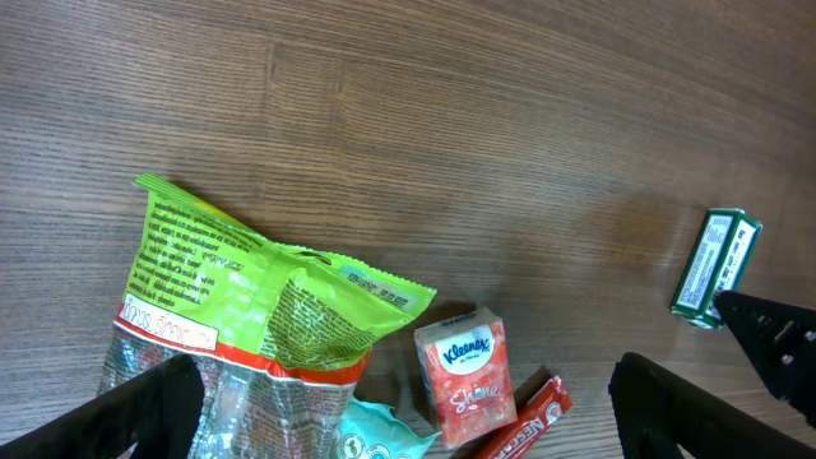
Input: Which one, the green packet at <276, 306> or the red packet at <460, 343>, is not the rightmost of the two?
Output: the green packet
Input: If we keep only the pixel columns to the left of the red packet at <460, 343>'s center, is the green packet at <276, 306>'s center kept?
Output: yes
